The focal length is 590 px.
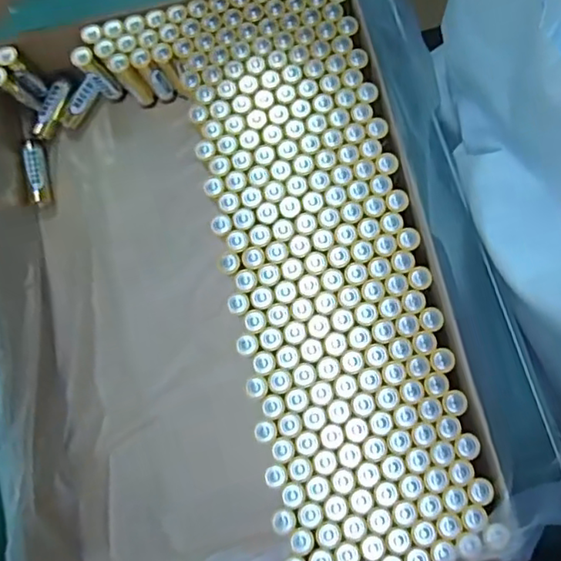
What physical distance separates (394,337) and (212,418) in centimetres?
13.5

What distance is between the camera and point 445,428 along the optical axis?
317mm

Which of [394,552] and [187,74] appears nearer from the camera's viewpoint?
[394,552]

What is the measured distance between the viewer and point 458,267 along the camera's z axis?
352 mm

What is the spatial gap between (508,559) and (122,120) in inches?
14.71

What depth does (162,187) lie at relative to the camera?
0.425 m

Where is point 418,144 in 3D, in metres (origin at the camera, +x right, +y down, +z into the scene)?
(0.086, -0.083, 0.353)

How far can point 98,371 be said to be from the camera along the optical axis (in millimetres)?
402

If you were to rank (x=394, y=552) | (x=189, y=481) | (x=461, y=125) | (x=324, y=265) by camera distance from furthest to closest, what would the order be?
(x=461, y=125) → (x=189, y=481) → (x=324, y=265) → (x=394, y=552)

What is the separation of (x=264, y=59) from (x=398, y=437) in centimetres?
24.6

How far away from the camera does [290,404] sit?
33.5 centimetres

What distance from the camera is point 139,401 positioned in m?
0.397

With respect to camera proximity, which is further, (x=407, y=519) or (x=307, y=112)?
(x=307, y=112)

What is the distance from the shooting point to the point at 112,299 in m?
0.417

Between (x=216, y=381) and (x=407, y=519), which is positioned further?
(x=216, y=381)

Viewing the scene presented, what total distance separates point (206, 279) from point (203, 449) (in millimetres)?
110

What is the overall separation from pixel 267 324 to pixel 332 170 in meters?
0.101

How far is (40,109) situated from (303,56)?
194mm

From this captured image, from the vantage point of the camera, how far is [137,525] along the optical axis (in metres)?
0.379

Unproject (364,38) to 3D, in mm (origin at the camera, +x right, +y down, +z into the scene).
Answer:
(56, -154, 373)

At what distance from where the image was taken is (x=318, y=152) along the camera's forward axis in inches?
14.27

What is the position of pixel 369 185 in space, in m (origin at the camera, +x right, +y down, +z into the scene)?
(0.056, -0.057, 0.353)

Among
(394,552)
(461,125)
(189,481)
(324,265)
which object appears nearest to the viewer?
(394,552)
